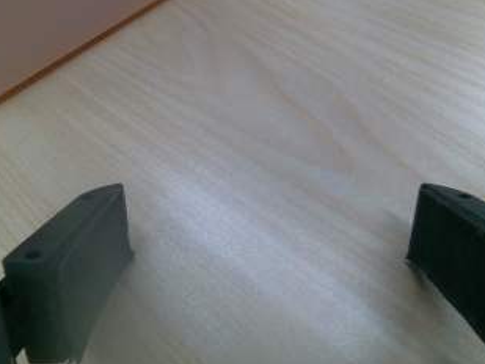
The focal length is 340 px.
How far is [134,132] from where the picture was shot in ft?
0.500

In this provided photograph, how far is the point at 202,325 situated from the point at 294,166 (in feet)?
0.226

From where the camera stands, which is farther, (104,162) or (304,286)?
(104,162)

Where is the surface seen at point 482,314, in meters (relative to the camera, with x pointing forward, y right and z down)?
(0.072, 0.050, 0.028)

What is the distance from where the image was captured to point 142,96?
0.533ft

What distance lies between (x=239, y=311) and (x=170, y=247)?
34 millimetres

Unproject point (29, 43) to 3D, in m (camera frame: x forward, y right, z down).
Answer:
(0.160, -0.102, -0.066)

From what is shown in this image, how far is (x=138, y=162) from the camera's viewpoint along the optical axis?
0.474 ft

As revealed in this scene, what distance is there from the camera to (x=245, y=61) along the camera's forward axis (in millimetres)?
170

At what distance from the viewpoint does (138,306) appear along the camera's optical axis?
11.5cm

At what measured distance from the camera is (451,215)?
79 mm

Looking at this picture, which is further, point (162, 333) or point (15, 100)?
point (15, 100)

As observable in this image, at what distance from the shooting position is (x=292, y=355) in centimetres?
10.5

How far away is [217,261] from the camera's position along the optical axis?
12.2cm

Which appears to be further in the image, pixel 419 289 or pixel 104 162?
pixel 104 162

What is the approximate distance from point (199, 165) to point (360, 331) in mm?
84

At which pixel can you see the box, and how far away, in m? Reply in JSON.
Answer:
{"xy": [2, 41], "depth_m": 0.152}

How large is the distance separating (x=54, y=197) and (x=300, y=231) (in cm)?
10.0
